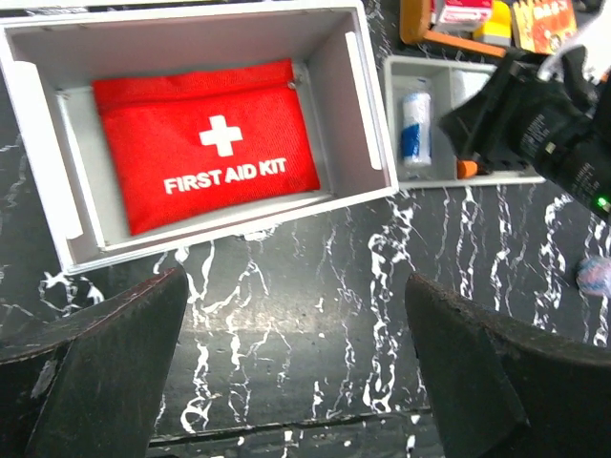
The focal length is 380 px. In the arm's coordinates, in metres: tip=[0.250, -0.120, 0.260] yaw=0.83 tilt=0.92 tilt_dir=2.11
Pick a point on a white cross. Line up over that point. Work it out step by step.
White cross: pixel (220, 135)
Going straight down, the gripper lands at: (214, 249)
Offset right in the picture ≈ -0.001 m
Offset up in the picture ≈ 0.105 m
Picture right, in the arm's axes = (cos(yaw), sin(yaw)) = (cos(0.83), sin(0.83)) = (0.675, 0.738)
Picture up, in the arm's axes = (-sin(yaw), cos(yaw)) = (-0.738, 0.675)
Move = offset right × picture right + offset up × picture up = -0.001 × (0.675, 0.738) + 0.105 × (-0.738, 0.675) = (-0.078, 0.070) m
New position = tip + move = (0.250, -0.120) + (-0.078, 0.070) = (0.172, -0.050) m
Length of the move = √((-0.078)² + 0.070²) = 0.105 m
Lined up to begin with (within 0.02 m)? 0.105 ≥ 0.02, so no
